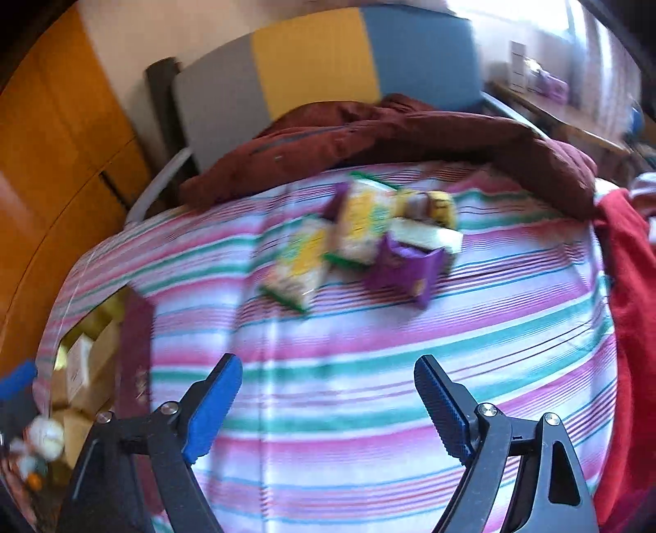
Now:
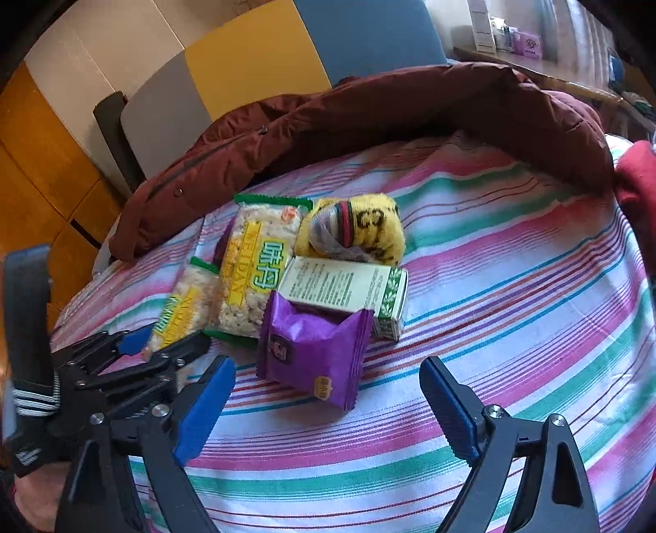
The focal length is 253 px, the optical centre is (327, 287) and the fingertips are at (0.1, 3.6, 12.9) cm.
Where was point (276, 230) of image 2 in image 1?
[382, 200]
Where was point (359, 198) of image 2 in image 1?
[432, 192]
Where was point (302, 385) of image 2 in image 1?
[405, 285]
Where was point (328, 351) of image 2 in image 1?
[424, 266]
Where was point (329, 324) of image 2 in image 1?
[422, 252]
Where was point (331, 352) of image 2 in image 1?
[425, 267]
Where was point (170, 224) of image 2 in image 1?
[258, 183]
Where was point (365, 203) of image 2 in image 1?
[436, 195]
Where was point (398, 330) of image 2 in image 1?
[450, 269]
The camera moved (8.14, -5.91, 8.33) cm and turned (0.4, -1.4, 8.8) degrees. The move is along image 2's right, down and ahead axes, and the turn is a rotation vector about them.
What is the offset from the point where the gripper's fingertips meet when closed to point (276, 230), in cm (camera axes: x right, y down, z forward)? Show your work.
In image 1: (382, 200)
Lens distortion: small
Without the rotation = (382, 200) rotated by (-0.4, 1.4, -8.8) degrees = (374, 194)
Disparity in x = 374 - 276 = 98 px
Pixels from centre = 374 - 327 = 47 px
Depth = (focal length * move right - pixels from centre * move ahead) / disparity = (253 * 8.14 - 47 * 8.33) / 98 = (2059.42 - 391.51) / 98 = 1667.91 / 98 = 17.0 cm
Right of the camera = (x - centre x) * depth / focal length = (276 - 327) * 17.0 / 253 = -3.4 cm
Down from the camera = (y - centre y) * depth / focal length = (230 - 287) * 17.0 / 253 = -3.8 cm
From the fingertips = (right, down, depth) - fingertips = (-3.4, -3.8, 17.0) - (0.1, 3.6, 12.9) = (-3.5, -7.4, 4.1) cm
Between the fingers? no
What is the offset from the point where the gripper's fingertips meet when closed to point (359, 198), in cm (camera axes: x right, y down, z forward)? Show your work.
In image 1: (432, 192)
Lens distortion: too large to triangulate
Estimated depth: about 14.1 cm
Right of the camera: about 1.9 cm
Down from the camera: about -5.2 cm
From the fingertips = (right, down, depth) - fingertips = (1.9, -5.2, 14.1) - (0.1, 3.6, 12.9) = (1.8, -8.8, 1.2) cm
Between the fingers? no
